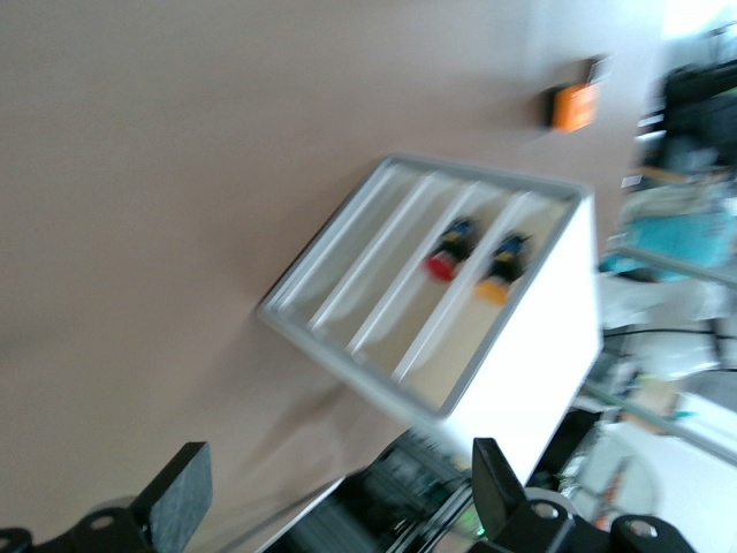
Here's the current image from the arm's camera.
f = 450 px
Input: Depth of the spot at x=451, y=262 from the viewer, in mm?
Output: Depth: 511mm.
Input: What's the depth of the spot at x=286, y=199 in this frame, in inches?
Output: Around 21.3in.
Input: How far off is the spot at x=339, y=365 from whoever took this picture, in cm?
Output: 48.3cm or so.
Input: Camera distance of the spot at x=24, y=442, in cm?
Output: Around 41.7cm.
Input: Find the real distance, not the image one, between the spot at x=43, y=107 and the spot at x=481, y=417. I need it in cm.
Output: Roughly 47.1cm in a straight line.
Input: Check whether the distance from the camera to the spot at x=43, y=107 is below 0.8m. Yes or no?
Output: Yes
